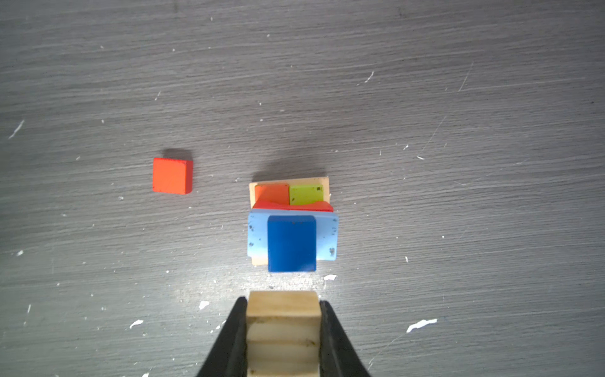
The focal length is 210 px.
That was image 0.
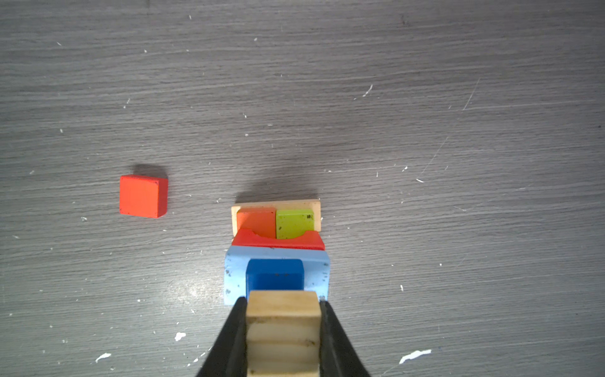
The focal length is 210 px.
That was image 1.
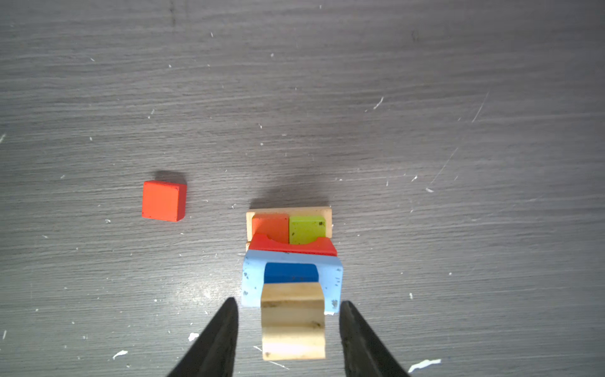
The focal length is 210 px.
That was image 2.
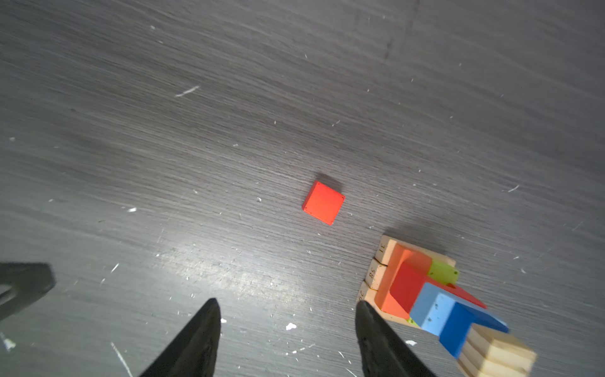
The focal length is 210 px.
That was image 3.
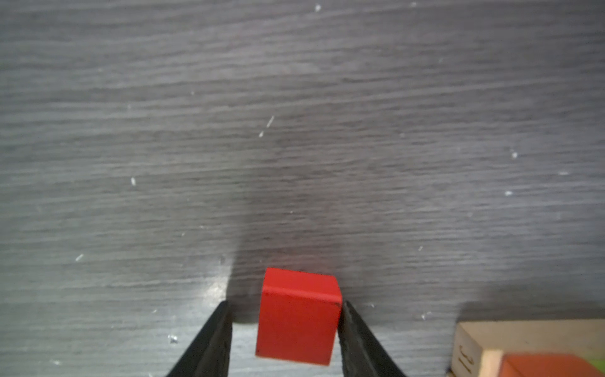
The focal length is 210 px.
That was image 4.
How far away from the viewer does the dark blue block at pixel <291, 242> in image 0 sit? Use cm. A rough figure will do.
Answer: 13
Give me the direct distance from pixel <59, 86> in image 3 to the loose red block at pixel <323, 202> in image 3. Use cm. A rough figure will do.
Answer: 26
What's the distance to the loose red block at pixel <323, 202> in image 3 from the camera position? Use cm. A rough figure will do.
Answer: 19
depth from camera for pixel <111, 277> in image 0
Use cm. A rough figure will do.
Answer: 23
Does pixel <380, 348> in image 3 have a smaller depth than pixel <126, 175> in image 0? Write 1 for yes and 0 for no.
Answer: 1
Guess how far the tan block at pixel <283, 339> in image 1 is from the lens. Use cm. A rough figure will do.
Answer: 8
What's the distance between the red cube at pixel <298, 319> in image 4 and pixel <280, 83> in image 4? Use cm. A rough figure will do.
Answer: 8
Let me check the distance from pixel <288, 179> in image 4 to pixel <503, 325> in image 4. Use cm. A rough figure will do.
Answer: 11
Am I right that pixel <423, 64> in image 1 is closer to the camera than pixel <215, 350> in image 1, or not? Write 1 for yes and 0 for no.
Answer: 0
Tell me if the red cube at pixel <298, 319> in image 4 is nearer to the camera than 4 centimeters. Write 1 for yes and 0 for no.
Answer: 0
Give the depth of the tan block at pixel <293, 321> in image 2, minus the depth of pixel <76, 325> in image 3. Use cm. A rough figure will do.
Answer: -12
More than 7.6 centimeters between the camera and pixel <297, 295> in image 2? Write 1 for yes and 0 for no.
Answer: 1
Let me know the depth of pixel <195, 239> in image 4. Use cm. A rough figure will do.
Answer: 9
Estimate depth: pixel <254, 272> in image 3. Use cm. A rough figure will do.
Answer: 22
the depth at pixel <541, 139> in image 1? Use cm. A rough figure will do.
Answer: 19
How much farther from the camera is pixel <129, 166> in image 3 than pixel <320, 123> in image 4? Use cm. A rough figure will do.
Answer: 12
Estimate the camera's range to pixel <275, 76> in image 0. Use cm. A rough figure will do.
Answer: 20
